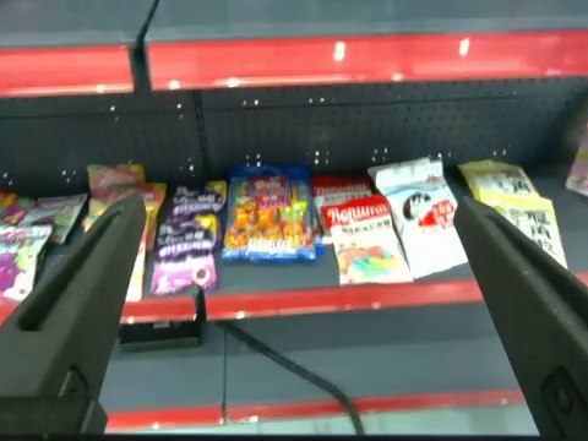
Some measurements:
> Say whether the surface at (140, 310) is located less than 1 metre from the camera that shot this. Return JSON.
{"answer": true}
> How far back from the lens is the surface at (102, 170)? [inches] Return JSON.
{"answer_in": 30.6}
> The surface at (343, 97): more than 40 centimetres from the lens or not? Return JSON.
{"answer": true}
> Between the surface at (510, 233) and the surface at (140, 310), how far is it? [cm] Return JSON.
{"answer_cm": 62.6}
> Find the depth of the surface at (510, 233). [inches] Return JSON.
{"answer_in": 4.3}
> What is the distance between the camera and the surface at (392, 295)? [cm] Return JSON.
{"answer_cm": 68.3}
